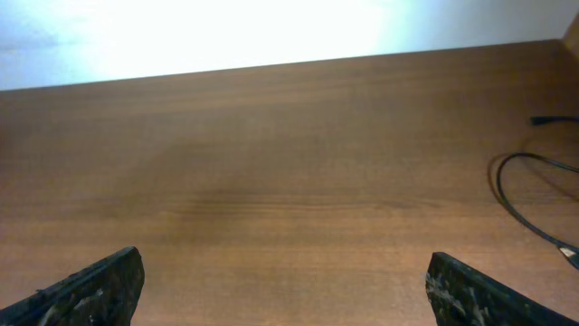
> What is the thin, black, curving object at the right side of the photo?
It looks like a black cable.
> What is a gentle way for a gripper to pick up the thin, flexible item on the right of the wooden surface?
Grip it lightly near its plug-like end and lift slowly, without yanking or sharply bending it.
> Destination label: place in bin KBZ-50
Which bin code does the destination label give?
Bin KBZ-50
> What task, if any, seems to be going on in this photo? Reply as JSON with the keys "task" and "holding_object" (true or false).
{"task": "unclear, possibly approaching items on a wooden table", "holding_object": false}
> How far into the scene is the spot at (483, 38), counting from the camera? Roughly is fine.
about 68 cm
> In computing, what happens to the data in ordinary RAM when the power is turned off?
It is lost, because ordinary RAM needs power to keep its data.
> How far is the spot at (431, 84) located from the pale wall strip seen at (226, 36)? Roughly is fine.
about 48 cm
